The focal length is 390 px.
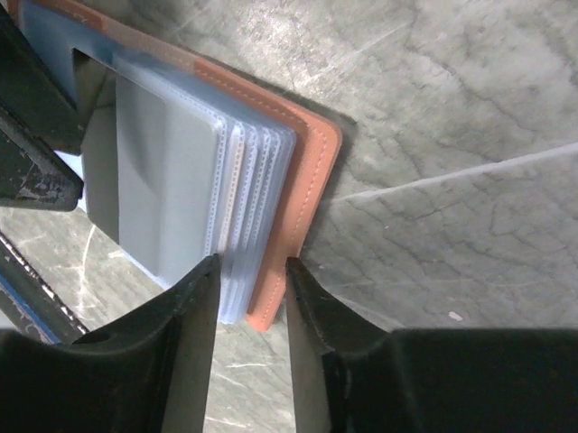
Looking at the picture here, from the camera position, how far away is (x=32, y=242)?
270 millimetres

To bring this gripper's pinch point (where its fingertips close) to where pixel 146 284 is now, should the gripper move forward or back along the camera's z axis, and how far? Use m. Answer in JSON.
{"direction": "forward", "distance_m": 0.071}

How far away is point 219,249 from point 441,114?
83 mm

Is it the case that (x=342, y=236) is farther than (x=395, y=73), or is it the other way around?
(x=342, y=236)

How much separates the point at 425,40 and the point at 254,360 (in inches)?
6.51

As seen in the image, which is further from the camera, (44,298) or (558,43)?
(44,298)

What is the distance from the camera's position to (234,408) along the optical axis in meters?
0.237

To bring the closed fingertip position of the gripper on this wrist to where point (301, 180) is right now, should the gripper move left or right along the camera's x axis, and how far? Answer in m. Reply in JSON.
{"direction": "right", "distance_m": 0.018}

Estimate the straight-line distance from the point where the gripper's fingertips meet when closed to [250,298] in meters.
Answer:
0.023

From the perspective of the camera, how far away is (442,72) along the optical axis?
0.102 meters

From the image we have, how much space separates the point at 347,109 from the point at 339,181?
24 millimetres

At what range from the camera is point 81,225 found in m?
0.226

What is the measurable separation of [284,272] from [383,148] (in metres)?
0.062

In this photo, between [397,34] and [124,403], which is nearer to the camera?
[124,403]

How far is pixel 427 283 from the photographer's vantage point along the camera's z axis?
0.435 feet

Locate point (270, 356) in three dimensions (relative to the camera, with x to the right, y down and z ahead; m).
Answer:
(-0.009, 0.070, 0.194)

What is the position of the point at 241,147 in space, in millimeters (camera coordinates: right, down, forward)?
(-14, -20, 115)

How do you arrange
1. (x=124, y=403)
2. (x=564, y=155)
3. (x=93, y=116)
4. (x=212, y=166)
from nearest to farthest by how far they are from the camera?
(x=124, y=403) < (x=564, y=155) < (x=212, y=166) < (x=93, y=116)

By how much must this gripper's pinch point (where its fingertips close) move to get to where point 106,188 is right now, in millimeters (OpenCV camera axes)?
(-67, -31, 20)

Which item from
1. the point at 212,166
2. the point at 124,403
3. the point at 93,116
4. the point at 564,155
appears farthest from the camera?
the point at 93,116

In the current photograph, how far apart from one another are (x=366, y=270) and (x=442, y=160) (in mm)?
49

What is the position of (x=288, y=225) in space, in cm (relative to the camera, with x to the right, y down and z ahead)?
(0.0, 0.3, 14.1)

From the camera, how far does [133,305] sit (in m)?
0.239

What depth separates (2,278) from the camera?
334 mm

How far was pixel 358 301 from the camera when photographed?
0.493 feet

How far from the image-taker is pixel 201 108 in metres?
0.117

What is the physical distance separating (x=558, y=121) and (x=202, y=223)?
105 millimetres
